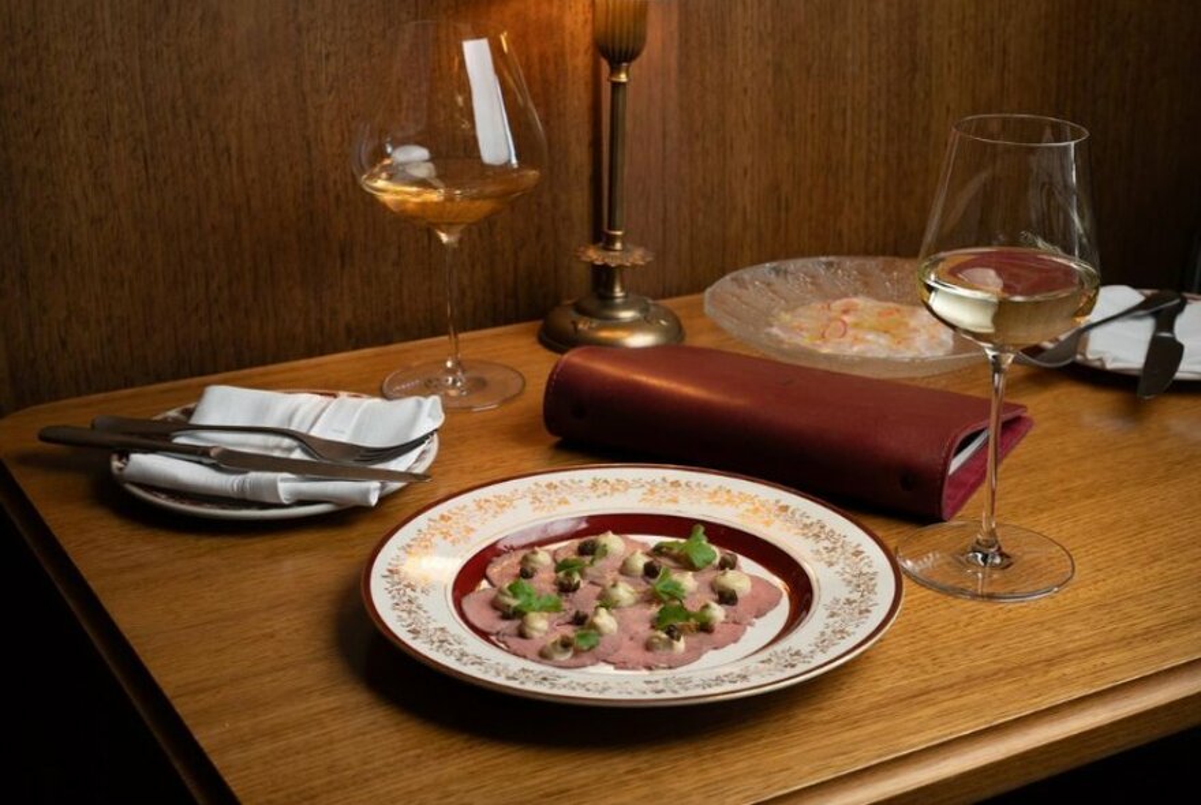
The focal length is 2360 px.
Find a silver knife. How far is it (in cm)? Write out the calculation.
Position in the image: (224, 455)
Endpoints: (38, 433), (431, 479)
Apparent span = √((431 - 38)² + (479 - 433)²) = 396 px
Physical span ≈ 21.0 cm
Depth = focal length · physical span / apparent span = 2360 · 21.0 / 396 = 125.2 cm
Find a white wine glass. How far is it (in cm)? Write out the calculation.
Position in the image: (1003, 307)
Endpoints: (983, 598), (1020, 115)
Apparent span = √((1020 - 983)² + (598 - 115)²) = 484 px
Physical span ≈ 23.8 cm
Depth = focal length · physical span / apparent span = 2360 · 23.8 / 484 = 116.0 cm
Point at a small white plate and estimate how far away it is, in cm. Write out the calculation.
Position in the image: (638, 505)
Endpoints: (363, 575), (900, 583)
Apparent span = √((900 - 363)² + (583 - 575)²) = 537 px
Physical span ≈ 26.7 cm
Depth = focal length · physical span / apparent span = 2360 · 26.7 / 537 = 117.3 cm
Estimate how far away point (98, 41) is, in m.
1.40
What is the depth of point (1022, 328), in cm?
114.7
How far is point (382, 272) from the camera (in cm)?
154.6
